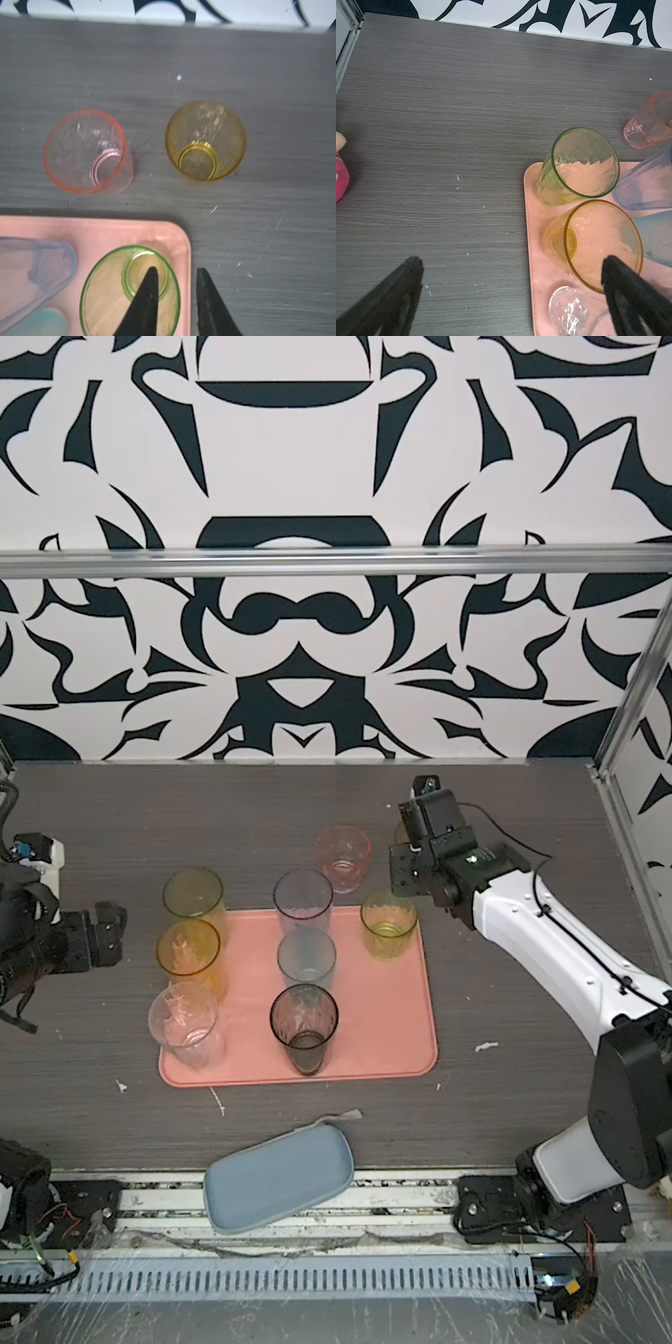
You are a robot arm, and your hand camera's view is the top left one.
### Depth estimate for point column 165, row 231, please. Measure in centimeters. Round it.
Approx. 25cm

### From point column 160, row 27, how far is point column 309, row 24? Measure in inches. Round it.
Approx. 11in

